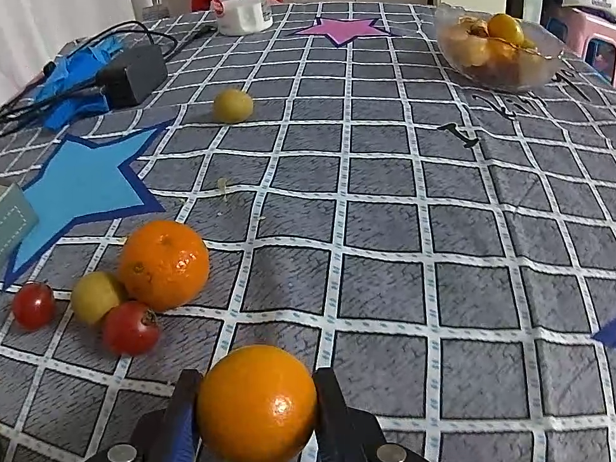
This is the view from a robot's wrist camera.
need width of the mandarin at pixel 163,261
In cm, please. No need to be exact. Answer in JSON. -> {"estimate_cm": 4}
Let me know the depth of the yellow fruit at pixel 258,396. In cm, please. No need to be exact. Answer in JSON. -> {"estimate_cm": 9}
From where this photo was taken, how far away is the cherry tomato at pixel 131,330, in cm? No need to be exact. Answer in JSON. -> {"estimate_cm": 15}
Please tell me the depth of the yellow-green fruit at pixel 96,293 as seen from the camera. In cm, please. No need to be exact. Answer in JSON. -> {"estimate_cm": 16}
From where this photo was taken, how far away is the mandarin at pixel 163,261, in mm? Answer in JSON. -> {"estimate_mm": 154}
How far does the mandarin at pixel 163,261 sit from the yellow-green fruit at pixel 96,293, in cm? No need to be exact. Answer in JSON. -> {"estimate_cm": 3}
